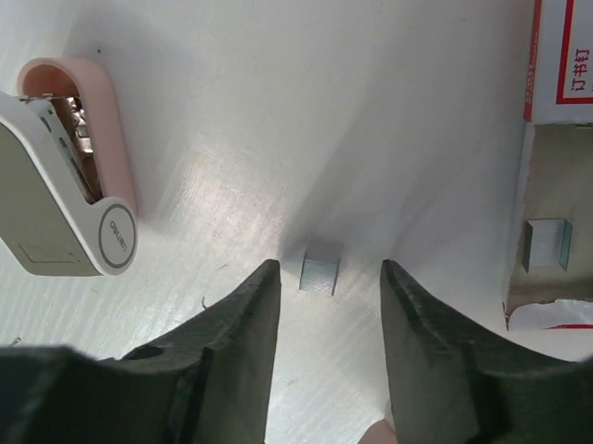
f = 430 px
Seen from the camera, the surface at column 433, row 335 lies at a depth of 8.1 centimeters.
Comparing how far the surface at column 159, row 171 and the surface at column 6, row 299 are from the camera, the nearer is the surface at column 159, row 171.
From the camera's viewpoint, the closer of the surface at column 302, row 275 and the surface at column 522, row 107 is the surface at column 522, row 107.
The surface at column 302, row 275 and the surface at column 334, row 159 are 4.5 centimeters apart.
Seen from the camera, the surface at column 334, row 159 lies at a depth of 13.9 centimeters.
